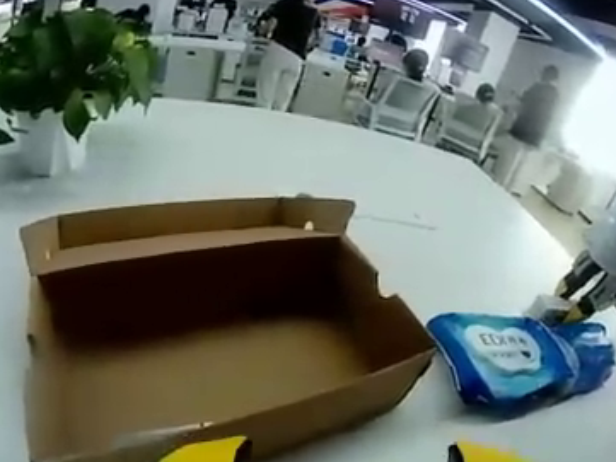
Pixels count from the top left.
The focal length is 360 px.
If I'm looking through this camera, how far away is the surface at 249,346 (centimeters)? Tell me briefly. Somewhere near 32.4 centimetres.
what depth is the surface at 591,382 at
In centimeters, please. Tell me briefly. Close to 33.7 centimetres.
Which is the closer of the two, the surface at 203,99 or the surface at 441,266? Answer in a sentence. The surface at 441,266 is the nearer one.
